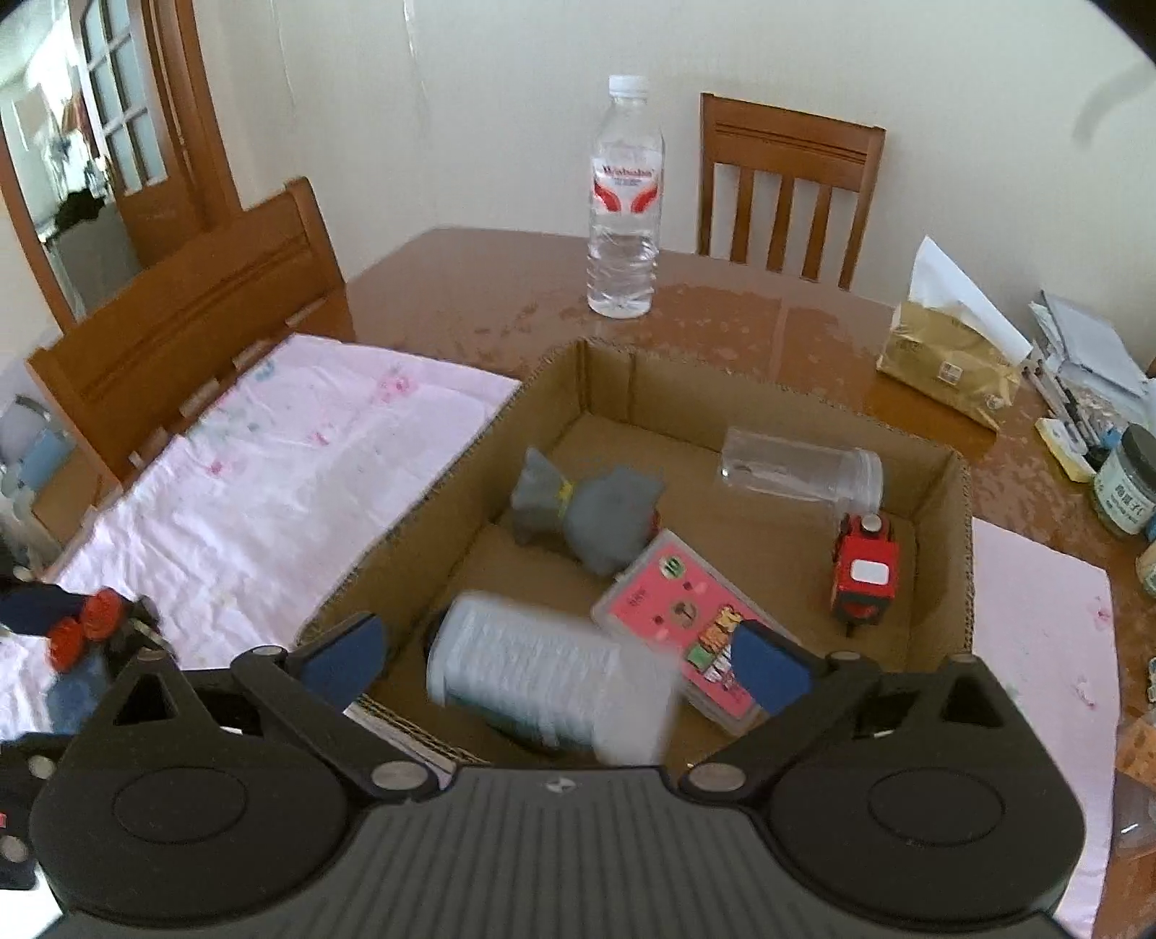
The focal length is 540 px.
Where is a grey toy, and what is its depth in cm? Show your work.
Pixel: (604, 516)
Opposite edges: (515, 487), (653, 535)
Size in the image = √((653 - 515)² + (535 - 487)²) = 146 px
Actual size ≈ 7.1 cm
Distance from the camera = focal length × actual size / size in the image = 540 × 7.1 / 146 = 26.3 cm
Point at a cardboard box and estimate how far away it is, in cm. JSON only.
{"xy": [596, 405], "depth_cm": 35.7}
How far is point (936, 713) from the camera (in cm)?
6.2
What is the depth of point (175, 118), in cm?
115.0
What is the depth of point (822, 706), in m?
0.071
